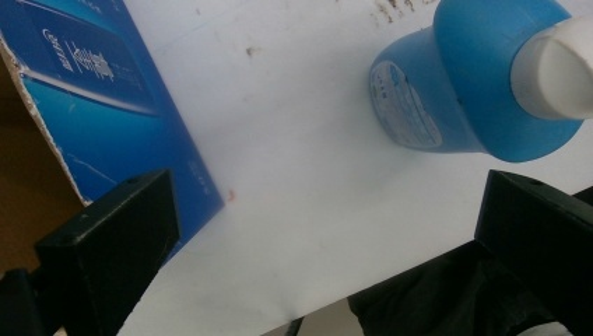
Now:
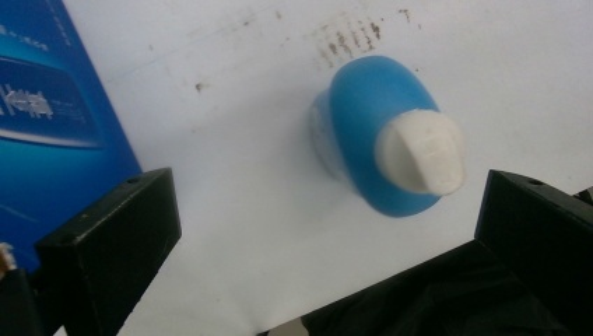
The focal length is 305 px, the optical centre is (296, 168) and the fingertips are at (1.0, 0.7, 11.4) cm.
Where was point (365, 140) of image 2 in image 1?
[493, 69]
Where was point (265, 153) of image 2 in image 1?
[320, 119]
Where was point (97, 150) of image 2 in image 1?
[154, 117]
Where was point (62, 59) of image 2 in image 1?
[114, 23]
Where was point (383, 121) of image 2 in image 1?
[521, 40]
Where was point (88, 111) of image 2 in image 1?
[143, 78]
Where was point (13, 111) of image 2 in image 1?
[81, 69]
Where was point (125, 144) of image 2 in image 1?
[176, 115]
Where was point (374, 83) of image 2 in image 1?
[500, 3]
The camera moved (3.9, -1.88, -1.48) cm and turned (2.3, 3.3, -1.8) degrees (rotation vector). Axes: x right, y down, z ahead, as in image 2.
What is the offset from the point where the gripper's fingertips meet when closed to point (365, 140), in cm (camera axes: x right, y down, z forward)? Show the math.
Match in image 1: (493, 69)
Lens distortion: small
Corrected for the turn = (493, 69) rotated by (-2.3, -3.3, 1.8) degrees = (470, 91)
Parallax in x = 470 − 365 = 105 px
Pixels from centre = 470 − 296 = 174 px
Depth = (focal length × move right − pixels from centre × move ahead) / parallax = (305 × 3.9 − 174 × (-1.48)) / 105 = (1189.5 − (-257.52)) / 105 = 1447.02 / 105 = 13.8 cm
Right of the camera = (x − centre x) × depth / focal length = (365 − 296) × 13.8 / 305 = 3.1 cm
Down from the camera = (y − centre y) × depth / focal length = (140 − 168) × 13.8 / 305 = -1.3 cm
Offset = (right, down, depth) − fingertips = (3.1, -1.3, 13.8) − (1.0, 0.7, 11.4) = (2.1, -2.0, 2.4) cm
Between the fingers? no
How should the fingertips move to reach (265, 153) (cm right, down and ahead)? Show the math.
Match in image 1: (320, 119)
Lens distortion: small
Corrected for the turn = (320, 119) rotated by (-2.3, -3.3, 1.8) degrees = (304, 132)
Parallax in x = 304 − 265 = 39 px
Pixels from centre = 304 − 296 = 8 px
Depth = (focal length × move right − pixels from centre × move ahead) / parallax = (305 × 3.9 − 8 × (-1.48)) / 39 = (1189.5 − (-11.84)) / 39 = 1201.34 / 39 = 30.8 cm
Right of the camera = (x − centre x) × depth / focal length = (265 − 296) × 30.8 / 305 = -3.1 cm
Down from the camera = (y − centre y) × depth / focal length = (153 − 168) × 30.8 / 305 = -1.5 cm
Offset = (right, down, depth) − fingertips = (-3.1, -1.5, 30.8) − (1.0, 0.7, 11.4) = (-4.1, -2.2, 19.4) cm
Between the fingers? no
